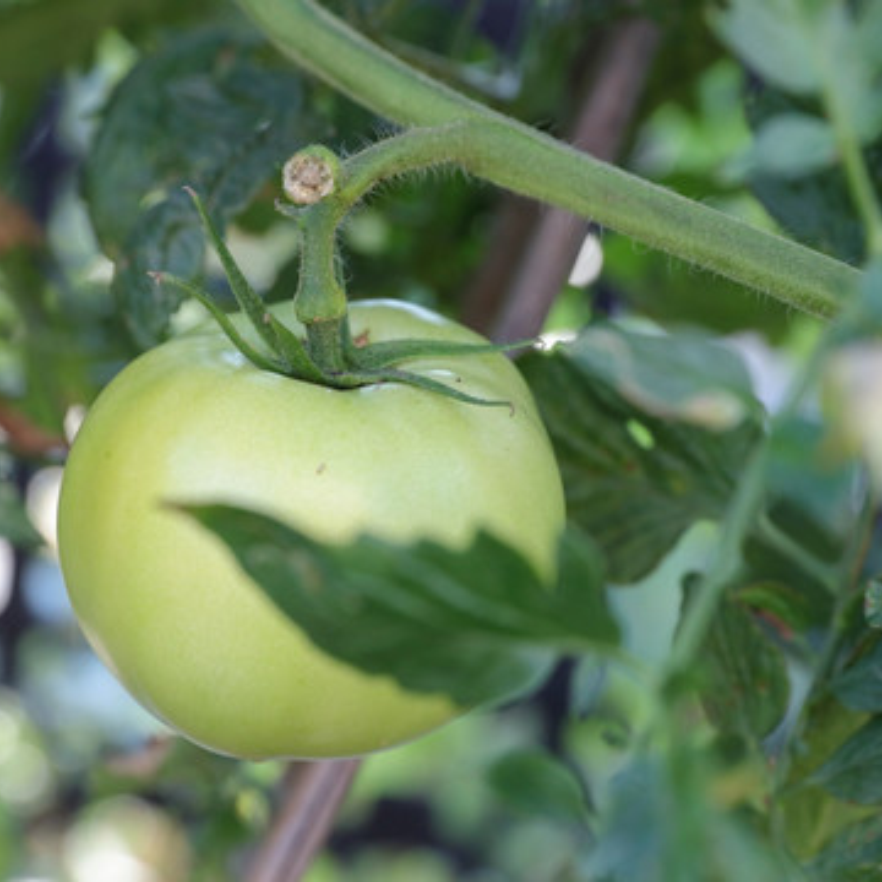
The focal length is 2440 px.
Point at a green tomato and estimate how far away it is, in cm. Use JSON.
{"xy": [300, 483], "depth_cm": 37.2}
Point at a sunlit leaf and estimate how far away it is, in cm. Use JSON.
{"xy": [427, 603], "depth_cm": 29.7}
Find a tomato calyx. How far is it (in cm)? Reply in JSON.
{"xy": [322, 336], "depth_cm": 39.6}
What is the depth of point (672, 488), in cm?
50.7
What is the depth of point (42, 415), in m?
0.581
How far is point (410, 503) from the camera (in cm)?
37.4
